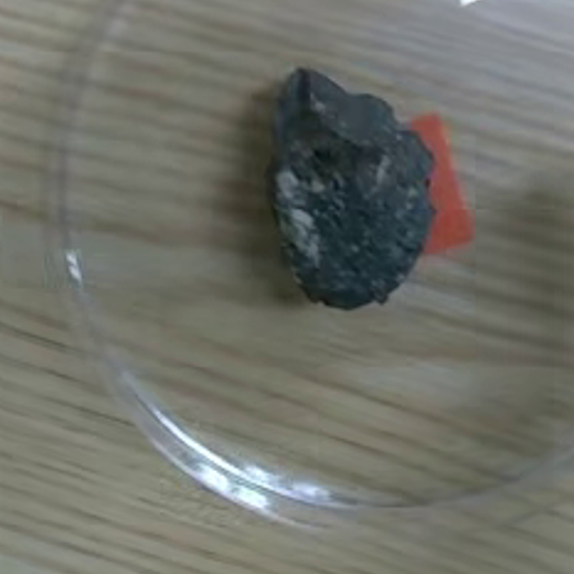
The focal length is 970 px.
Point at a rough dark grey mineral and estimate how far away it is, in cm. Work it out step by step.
Position in the image: (351, 190)
Endpoints: (351, 94), (351, 309)
Apparent size = 309 - 94 = 215 px
Real size ~ 2.8 cm
Distance from the camera = focal length * real size / apparent size = 970 * 2.8 / 215 = 12.6 cm
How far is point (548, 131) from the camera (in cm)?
13.8
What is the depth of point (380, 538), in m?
0.143
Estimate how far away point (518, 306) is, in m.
0.140
